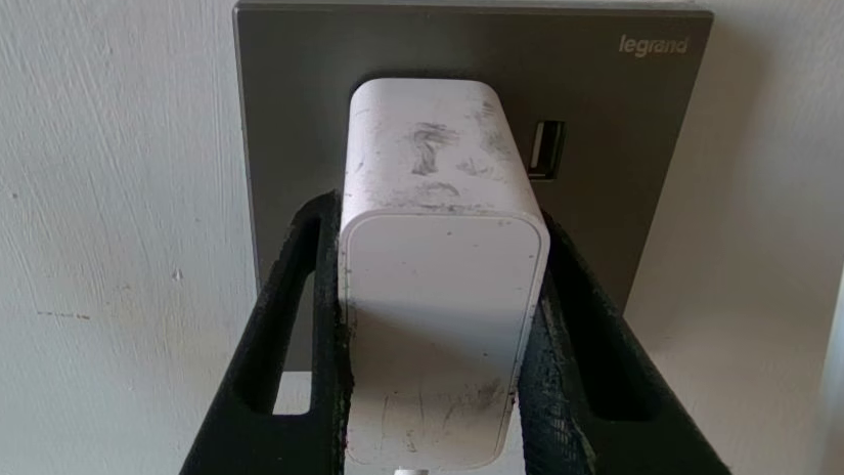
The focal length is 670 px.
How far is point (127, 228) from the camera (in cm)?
15.6
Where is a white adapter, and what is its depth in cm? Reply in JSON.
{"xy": [444, 240], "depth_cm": 9.5}
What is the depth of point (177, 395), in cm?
18.7
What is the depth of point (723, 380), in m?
0.191
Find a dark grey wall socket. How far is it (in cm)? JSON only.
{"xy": [585, 66], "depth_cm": 13.0}
